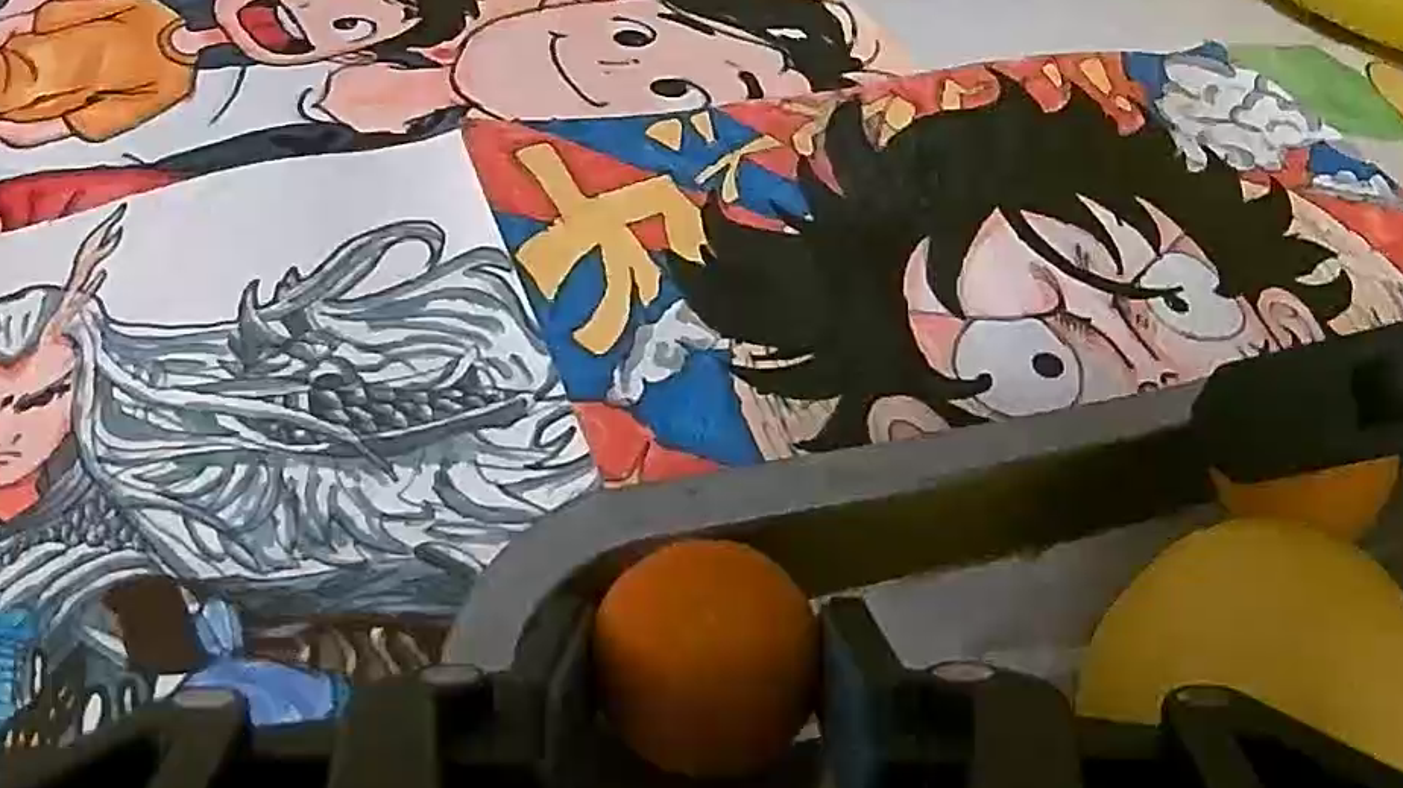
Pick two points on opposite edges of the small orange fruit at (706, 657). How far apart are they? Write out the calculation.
Actual size ~ 3.2 cm
Endpoints: (706, 539), (706, 778)
Size in the image = 778 - 539 = 239 px
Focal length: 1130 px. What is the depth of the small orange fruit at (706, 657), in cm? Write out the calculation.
Distance = focal length * actual size / size in the image = 1130 * 3.2 / 239 = 15.1 cm
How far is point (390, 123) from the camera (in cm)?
27.3
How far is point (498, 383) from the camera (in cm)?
21.5
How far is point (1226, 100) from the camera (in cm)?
33.6
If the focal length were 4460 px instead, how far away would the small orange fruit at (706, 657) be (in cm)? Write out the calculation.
Distance = focal length * actual size / size in the image = 4460 * 3.2 / 239 = 59.7 cm
